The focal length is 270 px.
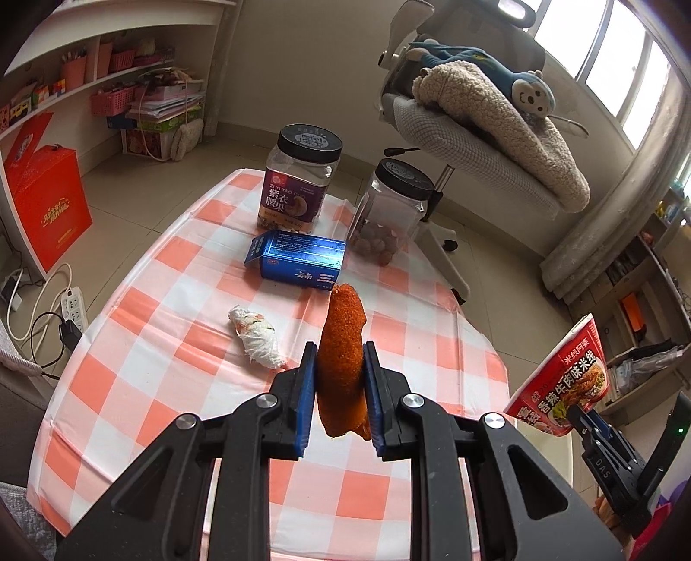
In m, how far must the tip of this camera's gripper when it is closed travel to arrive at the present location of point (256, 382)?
0.19

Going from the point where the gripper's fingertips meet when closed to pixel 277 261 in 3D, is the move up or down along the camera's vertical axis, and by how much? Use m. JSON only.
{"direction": "up", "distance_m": 0.067}

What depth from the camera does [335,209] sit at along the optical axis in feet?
1.71

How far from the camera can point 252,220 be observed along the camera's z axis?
431mm

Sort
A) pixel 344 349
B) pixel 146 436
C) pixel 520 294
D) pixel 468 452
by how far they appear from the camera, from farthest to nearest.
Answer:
pixel 520 294 > pixel 146 436 > pixel 344 349 > pixel 468 452

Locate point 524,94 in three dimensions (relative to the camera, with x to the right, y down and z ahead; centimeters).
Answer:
(38.7, -40.2, 34.4)

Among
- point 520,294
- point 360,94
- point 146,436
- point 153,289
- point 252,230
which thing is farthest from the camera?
point 520,294

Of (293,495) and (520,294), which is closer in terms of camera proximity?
(293,495)

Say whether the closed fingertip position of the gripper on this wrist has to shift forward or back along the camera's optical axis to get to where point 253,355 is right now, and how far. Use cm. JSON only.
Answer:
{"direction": "forward", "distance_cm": 14.4}

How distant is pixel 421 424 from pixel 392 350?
0.30 metres

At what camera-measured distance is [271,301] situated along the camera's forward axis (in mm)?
348

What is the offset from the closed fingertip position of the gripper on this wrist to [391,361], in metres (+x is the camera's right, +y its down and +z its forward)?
(0.071, 0.068, 0.217)

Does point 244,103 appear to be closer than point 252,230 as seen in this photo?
No

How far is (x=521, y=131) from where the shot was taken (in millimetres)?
361

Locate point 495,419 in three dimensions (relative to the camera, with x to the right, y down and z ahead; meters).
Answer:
(0.046, 0.040, 0.062)

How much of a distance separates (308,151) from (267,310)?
0.21 metres

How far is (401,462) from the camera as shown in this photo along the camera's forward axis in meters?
0.26

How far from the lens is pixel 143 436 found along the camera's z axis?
0.616 feet

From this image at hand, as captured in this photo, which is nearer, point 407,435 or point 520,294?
point 407,435

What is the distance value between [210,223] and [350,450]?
1.296 feet

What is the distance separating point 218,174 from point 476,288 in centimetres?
114.8

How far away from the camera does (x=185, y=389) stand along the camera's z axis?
0.24m

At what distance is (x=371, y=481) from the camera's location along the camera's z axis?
23.7 centimetres

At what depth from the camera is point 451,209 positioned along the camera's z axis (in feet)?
4.16

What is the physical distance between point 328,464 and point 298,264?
0.816ft

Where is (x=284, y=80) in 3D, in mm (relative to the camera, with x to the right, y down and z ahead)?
(-250, -926, 916)

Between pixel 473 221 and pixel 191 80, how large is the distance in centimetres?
154.7
